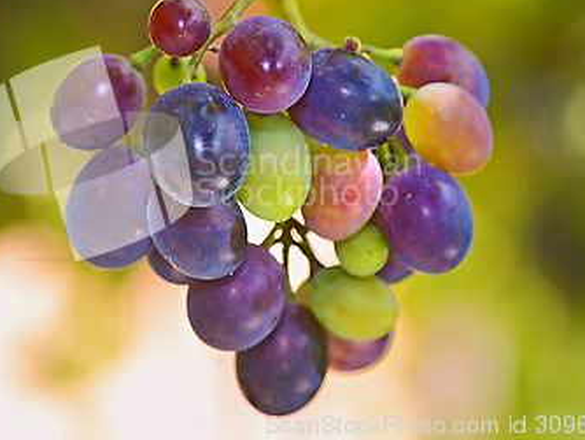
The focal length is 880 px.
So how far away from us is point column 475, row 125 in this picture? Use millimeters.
172

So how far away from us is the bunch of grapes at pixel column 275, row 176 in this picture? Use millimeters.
157

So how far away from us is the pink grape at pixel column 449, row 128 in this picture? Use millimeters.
170

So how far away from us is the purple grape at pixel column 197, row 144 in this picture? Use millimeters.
144

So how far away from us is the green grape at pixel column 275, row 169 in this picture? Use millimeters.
157

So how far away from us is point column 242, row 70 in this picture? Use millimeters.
151

